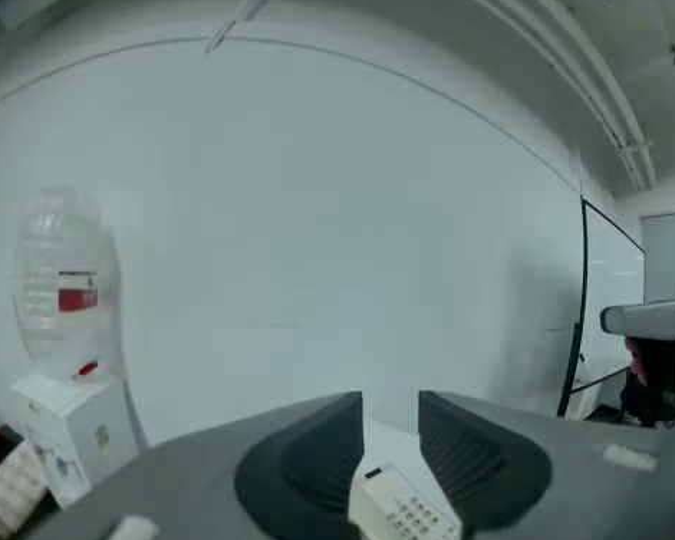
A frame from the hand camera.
Say the depth of the spot at pixel (290, 371).
a) 310 mm
b) 638 mm
b
I'd like the distance from the camera to the spot at pixel (223, 174).
a) 635 mm
b) 330 mm
c) 89 mm
d) 172 mm
a
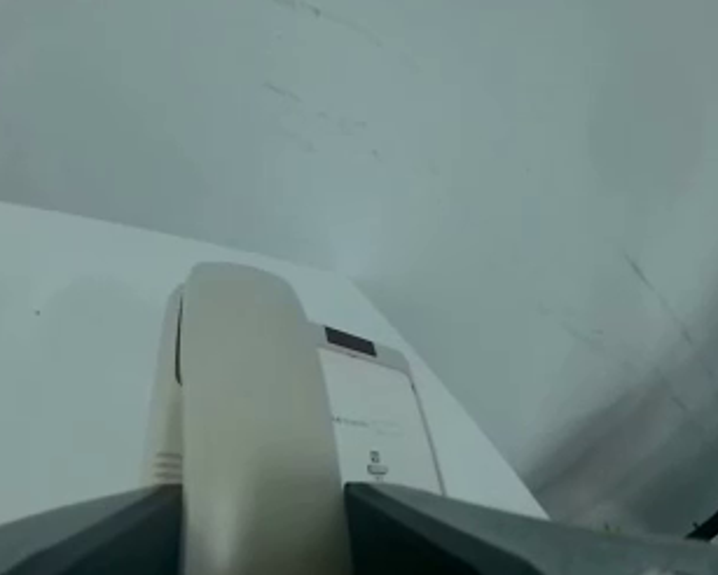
Say the depth of the spot at pixel (419, 449).
a) 111 mm
b) 189 mm
b
I'd like the distance from the camera to the spot at pixel (274, 192).
a) 920 mm
b) 492 mm
b
